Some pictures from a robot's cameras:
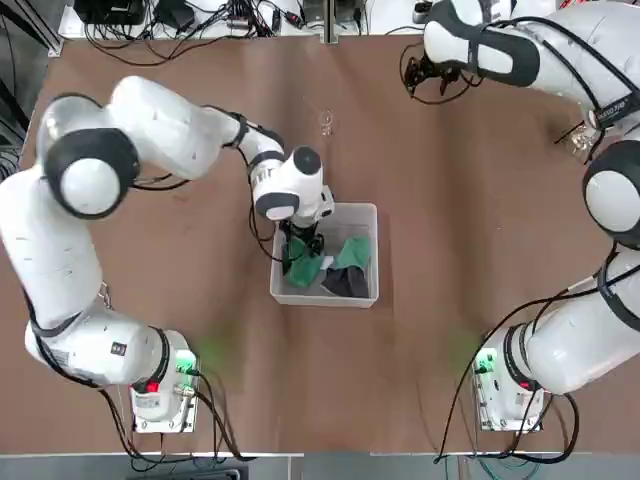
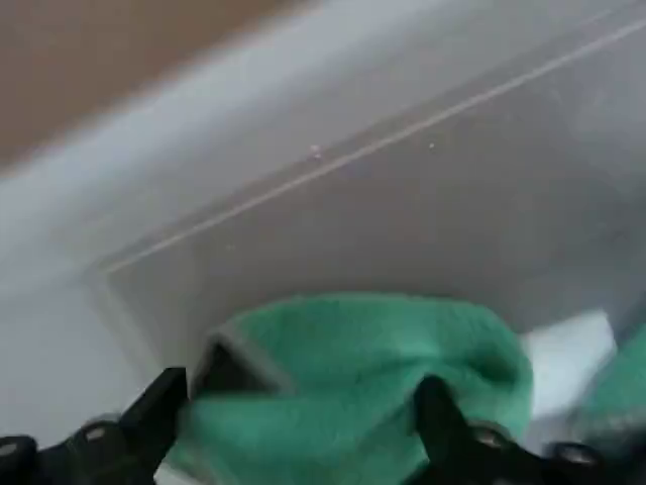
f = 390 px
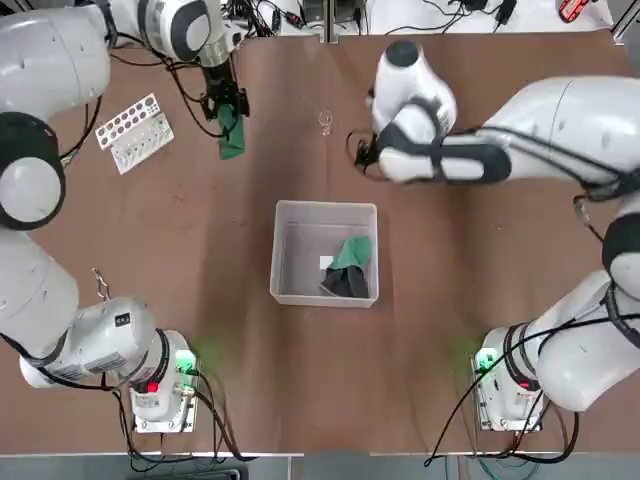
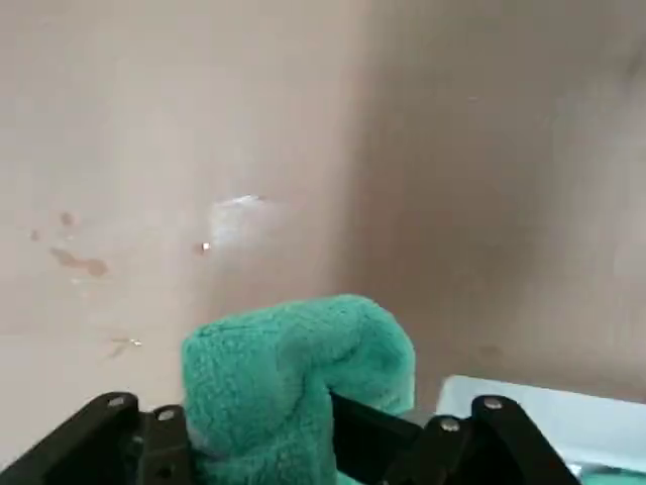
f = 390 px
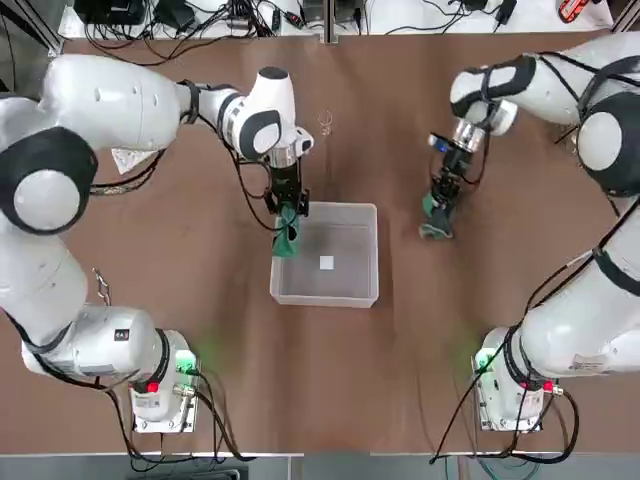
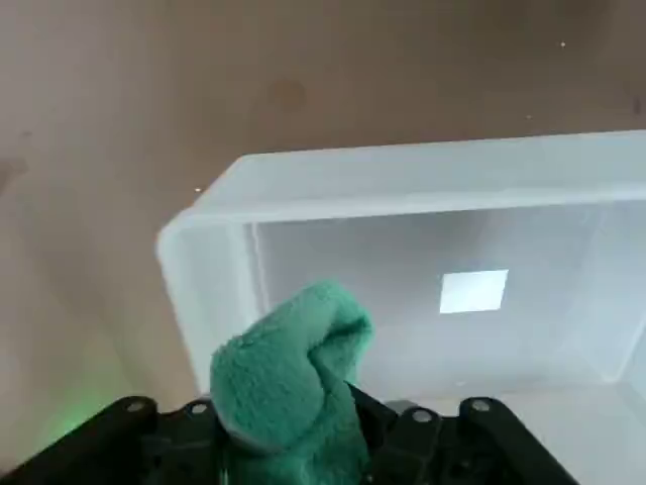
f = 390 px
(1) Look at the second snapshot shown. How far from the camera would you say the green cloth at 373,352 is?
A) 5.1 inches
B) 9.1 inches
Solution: A)
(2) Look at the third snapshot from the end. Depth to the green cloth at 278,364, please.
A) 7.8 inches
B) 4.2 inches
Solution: B)
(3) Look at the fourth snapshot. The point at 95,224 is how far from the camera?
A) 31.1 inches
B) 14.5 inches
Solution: B)
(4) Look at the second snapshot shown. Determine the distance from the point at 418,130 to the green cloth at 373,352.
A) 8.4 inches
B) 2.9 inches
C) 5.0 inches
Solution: B)
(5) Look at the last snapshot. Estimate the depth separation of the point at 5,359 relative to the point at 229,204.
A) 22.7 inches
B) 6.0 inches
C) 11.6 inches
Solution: B)
